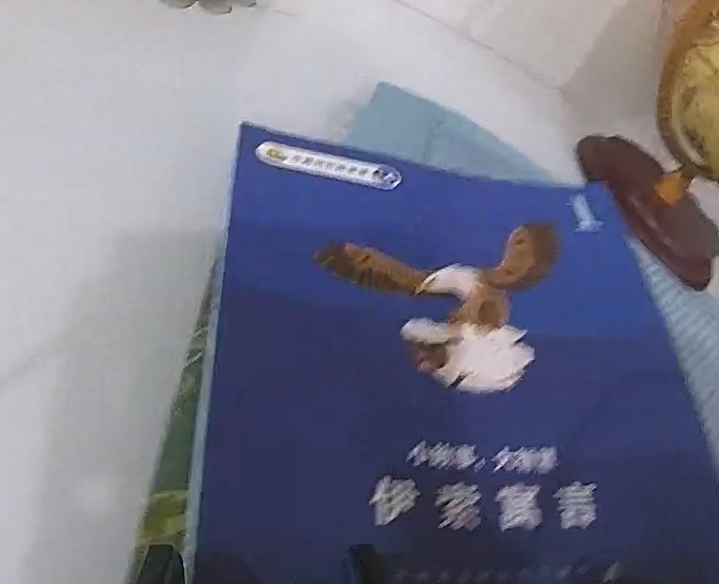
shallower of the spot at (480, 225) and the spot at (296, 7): The spot at (480, 225).
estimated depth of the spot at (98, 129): 0.21 meters.
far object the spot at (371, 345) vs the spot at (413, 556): The spot at (371, 345).
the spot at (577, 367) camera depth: 0.19 meters.
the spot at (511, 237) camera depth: 0.23 meters.
